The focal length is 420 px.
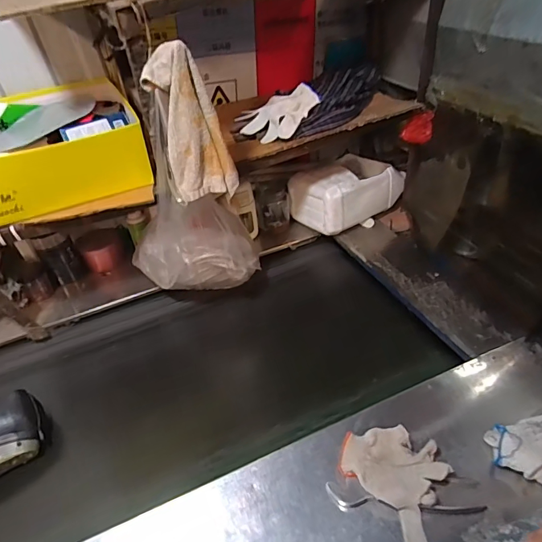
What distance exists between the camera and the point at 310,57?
3.358ft

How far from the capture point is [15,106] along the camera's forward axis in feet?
2.74

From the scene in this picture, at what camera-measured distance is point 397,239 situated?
1069 millimetres

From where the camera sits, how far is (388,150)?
126.6 cm

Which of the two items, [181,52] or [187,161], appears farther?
[187,161]

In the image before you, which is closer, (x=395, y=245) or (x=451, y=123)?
(x=451, y=123)

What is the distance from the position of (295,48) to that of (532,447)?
0.93 metres

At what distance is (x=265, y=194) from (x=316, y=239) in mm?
171

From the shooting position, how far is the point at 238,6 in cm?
89.4

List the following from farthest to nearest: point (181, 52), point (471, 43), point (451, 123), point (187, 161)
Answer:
point (451, 123) → point (471, 43) → point (187, 161) → point (181, 52)

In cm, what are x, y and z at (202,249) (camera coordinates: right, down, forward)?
(-13.1, -4.1, 80.5)

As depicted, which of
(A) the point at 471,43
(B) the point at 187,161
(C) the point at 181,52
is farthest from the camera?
(A) the point at 471,43

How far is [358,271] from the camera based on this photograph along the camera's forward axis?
99.8cm

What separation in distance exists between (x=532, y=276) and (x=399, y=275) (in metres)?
0.36

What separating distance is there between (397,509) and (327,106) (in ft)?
2.42

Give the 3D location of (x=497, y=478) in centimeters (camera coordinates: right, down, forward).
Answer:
(31.9, 29.3, 59.6)

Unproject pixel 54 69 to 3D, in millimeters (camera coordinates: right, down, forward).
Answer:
(-429, -401, 840)

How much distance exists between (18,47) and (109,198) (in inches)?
13.75

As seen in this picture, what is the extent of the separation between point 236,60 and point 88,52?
0.31 metres

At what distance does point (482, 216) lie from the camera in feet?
3.25

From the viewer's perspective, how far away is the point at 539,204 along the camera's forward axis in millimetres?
940

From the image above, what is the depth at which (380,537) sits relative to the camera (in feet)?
1.75

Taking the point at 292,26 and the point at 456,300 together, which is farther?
the point at 292,26
